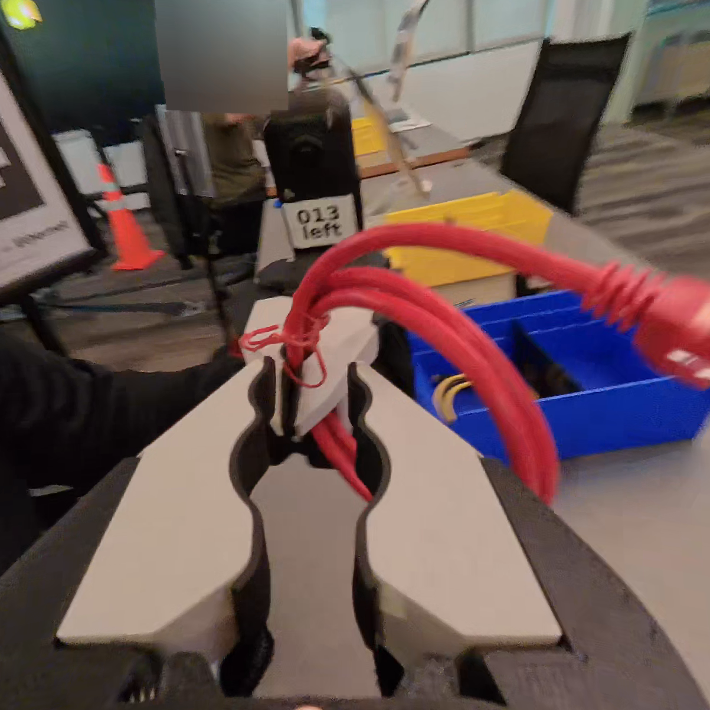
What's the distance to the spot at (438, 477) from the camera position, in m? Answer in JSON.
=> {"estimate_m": 0.089}
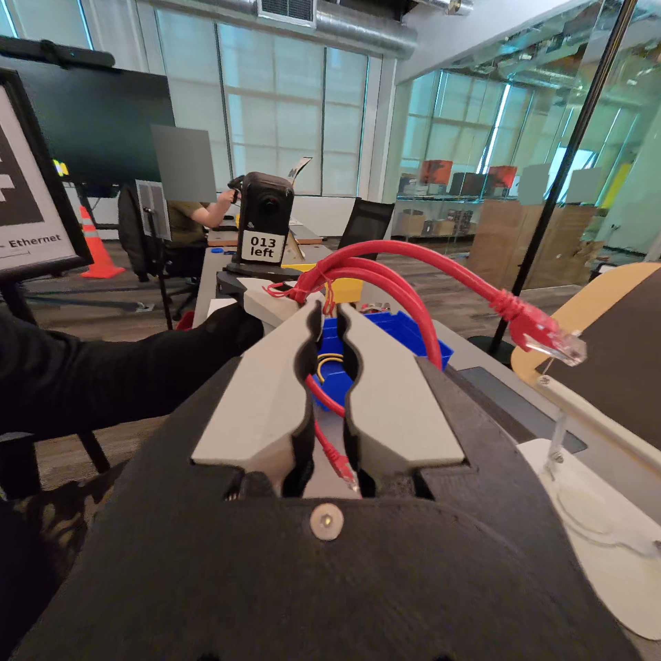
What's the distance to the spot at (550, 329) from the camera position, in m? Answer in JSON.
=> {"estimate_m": 0.111}
